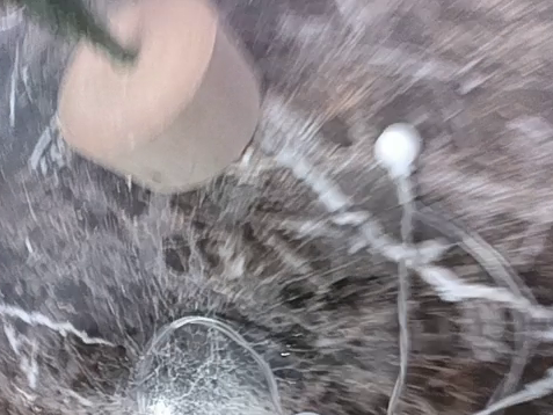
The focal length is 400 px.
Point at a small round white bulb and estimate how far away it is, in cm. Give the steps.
Pixel: (397, 147)
Opposite edges: (379, 137), (418, 156)
Size in the image = √((418 − 379)² + (156 − 137)²) = 43 px
Actual size ≈ 1.7 cm
Distance from the camera = focal length × actual size ÷ size in the image = 400 × 1.7 ÷ 43 = 15.8 cm
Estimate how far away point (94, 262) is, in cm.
17.7
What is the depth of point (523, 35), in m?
0.141
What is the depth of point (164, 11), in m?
0.127
